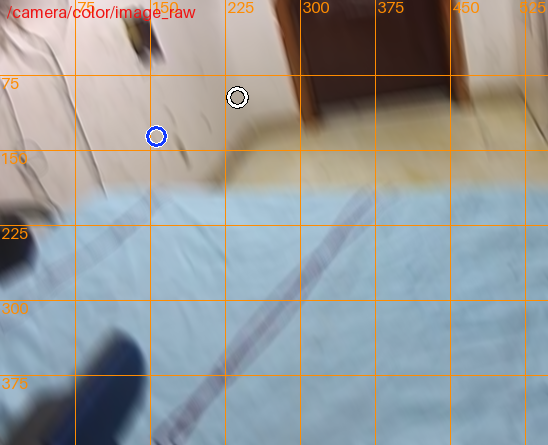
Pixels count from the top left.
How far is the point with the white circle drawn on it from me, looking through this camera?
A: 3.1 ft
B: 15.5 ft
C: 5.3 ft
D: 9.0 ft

D

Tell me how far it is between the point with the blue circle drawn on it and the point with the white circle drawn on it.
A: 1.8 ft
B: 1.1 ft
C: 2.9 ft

C

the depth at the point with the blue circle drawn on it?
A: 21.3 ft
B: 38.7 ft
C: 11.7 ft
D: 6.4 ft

D

